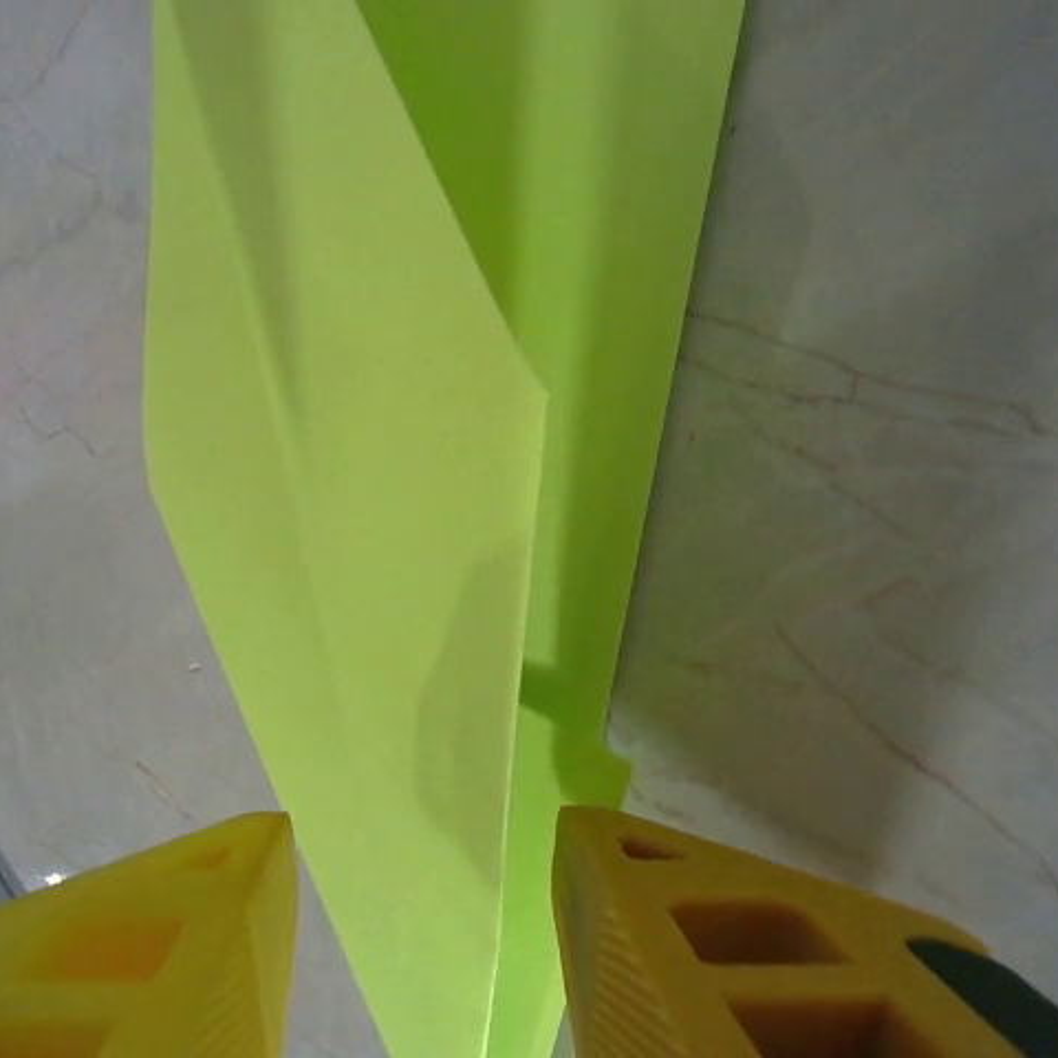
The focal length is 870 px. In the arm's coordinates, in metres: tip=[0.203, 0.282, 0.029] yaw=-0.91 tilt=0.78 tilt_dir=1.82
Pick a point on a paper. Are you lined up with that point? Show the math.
Paper: at (430, 208)
Going straight down, the gripper lands at: (520, 799)
Error right in the picture ≈ -0.011 m
Error up in the picture ≈ 0.069 m
Picture right, in the arm's axes = (cos(yaw), sin(yaw)) = (cos(-0.91), sin(-0.91)) = (0.614, -0.790)
Picture up, in the arm's axes = (-sin(yaw), cos(yaw)) = (0.790, 0.614)
Move = error right × picture right + error up × picture up = -0.011 × (0.614, -0.790) + 0.069 × (0.790, 0.614) = (0.048, 0.051) m
Target = tip + move = (0.203, 0.282) + (0.048, 0.051) = (0.251, 0.333) m
Length of the move = √(0.048² + 0.051²) = 0.070 m
Lined up (within 0.02 m)? 0.070 ≥ 0.02, so no
